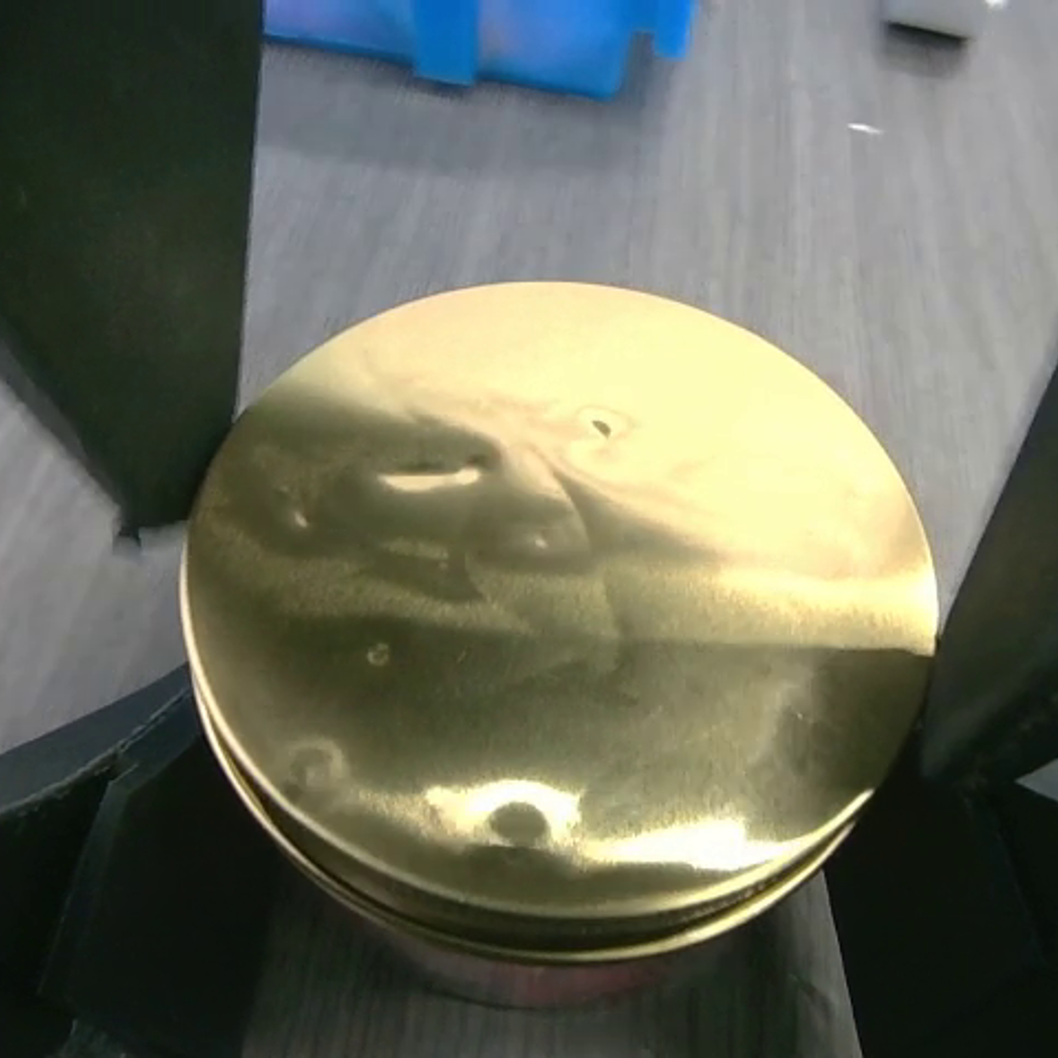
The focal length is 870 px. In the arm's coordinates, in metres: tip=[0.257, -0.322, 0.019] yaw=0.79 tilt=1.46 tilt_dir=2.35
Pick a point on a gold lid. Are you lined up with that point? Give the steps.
Gold lid: at (558, 594)
Going straight down, the gripper lands at: (553, 639)
Error right in the picture ~ -0.002 m
Error up in the picture ~ -0.024 m (as if seen from straight overhead; perspective puts the point's pixel above the landing spot)
Picture right, in the arm's axes = (cos(yaw), sin(yaw)) = (cos(0.79), sin(0.79)) = (0.704, 0.710)
Picture up, in the arm's axes = (-sin(yaw), cos(yaw)) = (-0.710, 0.704)
Move = error right * picture right + error up * picture up = -0.002 * (0.704, 0.710) + (-0.024) * (-0.710, 0.704) = (0.016, -0.018) m
Goal = tip + move = (0.257, -0.322) + (0.016, -0.018) = (0.273, -0.340) m
Distance to move = sqrt(0.016**2 + (-0.018)**2) = 0.024 m
Lined up (within 0.02 m)? 0.024 >= 0.02, so no
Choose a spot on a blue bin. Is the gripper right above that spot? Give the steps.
Blue bin: at (563, 45)
Going straight down, the gripper lands at: (553, 639)
Error right in the picture ~ 0.002 m
Error up in the picture ~ 0.177 m
Picture right, in the arm's axes = (cos(yaw), sin(yaw)) = (cos(0.79), sin(0.79)) = (0.704, 0.710)
Picture up, in the arm's axes = (-sin(yaw), cos(yaw)) = (-0.710, 0.704)
Move = error right * picture right + error up * picture up = 0.002 * (0.704, 0.710) + 0.177 * (-0.710, 0.704) = (-0.124, 0.126) m
Goal = tip + move = (0.257, -0.322) + (-0.124, 0.126) = (0.133, -0.196) m
Distance to move = sqrt((-0.124)**2 + 0.126**2) = 0.177 m
Lined up (within 0.02 m)? 0.177 >= 0.02, so no
